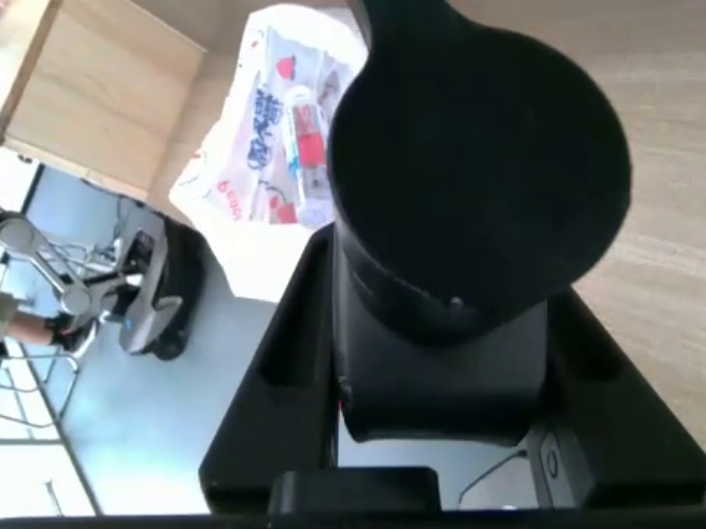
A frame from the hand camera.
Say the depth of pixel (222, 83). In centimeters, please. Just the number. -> 95.2
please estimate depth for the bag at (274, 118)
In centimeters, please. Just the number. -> 61.8
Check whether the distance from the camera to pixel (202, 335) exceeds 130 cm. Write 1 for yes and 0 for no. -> 1
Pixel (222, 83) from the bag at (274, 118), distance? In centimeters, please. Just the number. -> 40.6
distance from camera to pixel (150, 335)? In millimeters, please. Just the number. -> 1876
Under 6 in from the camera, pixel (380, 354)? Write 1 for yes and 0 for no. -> 1
